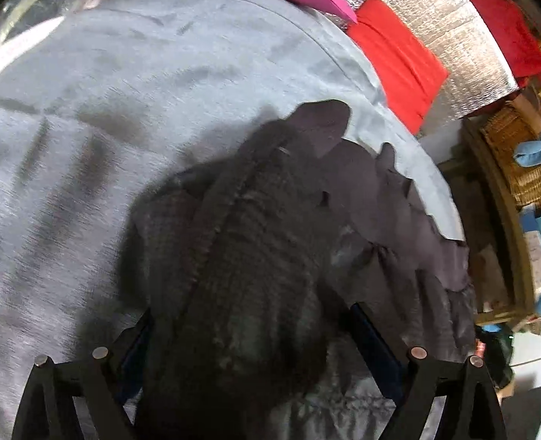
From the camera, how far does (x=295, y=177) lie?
0.111 meters

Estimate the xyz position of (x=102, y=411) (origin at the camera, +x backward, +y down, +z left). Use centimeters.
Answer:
(-3.3, 4.9, 4.4)

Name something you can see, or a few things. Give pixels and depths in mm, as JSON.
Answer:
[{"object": "dark garment", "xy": [259, 225], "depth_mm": 92}, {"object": "grey sheet", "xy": [68, 149], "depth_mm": 95}]

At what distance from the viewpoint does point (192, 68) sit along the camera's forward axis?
18.1cm

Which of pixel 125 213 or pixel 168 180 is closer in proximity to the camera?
pixel 125 213

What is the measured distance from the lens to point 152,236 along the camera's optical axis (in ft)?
0.306

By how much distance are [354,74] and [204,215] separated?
0.428 m

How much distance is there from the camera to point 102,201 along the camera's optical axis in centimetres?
10.0

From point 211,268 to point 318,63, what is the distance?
0.374 m

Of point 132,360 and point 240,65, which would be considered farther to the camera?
point 240,65

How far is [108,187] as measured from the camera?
10.5 cm

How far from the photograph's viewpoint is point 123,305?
0.292 ft

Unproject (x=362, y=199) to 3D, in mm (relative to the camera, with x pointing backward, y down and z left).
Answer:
(-171, -17, -70)

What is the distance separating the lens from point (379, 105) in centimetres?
44.5

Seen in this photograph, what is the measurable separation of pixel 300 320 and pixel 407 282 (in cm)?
11.0

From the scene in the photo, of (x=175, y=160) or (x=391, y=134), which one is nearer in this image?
(x=175, y=160)

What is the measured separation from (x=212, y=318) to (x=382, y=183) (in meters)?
0.200

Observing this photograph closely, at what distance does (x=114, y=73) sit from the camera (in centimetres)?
13.5
